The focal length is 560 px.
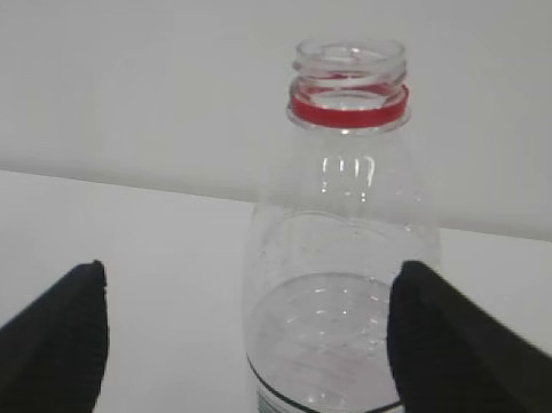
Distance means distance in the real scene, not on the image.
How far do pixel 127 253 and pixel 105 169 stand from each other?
0.416 ft

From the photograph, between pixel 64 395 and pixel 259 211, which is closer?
pixel 64 395

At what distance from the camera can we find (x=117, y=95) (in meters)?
0.477

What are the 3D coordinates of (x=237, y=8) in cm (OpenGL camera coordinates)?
(-2.8, 14.8, -41.0)

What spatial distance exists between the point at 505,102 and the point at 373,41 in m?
0.102

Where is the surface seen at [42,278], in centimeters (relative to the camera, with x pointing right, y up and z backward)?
(-16.9, -5.2, -40.8)

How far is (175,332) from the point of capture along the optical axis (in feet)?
1.186

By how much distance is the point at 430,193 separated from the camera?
456 mm

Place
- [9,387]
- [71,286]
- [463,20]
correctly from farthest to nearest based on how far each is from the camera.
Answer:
1. [463,20]
2. [71,286]
3. [9,387]

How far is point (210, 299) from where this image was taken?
38.8cm

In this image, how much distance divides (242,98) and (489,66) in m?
0.185

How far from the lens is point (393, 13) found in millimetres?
387

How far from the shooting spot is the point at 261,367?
7.16 inches

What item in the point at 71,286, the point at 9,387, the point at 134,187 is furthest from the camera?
the point at 134,187

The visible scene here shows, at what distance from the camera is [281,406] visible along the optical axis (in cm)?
17.9

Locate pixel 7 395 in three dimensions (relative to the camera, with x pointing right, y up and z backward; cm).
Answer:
(-3.5, -2.5, -7.5)

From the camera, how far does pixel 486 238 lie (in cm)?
44.7

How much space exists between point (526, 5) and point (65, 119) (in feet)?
1.259

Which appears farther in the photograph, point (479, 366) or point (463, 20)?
point (463, 20)

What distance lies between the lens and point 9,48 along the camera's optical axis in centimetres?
47.6

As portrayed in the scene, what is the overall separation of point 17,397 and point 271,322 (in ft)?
0.354

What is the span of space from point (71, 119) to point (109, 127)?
3.8cm

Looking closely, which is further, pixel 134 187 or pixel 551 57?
pixel 134 187
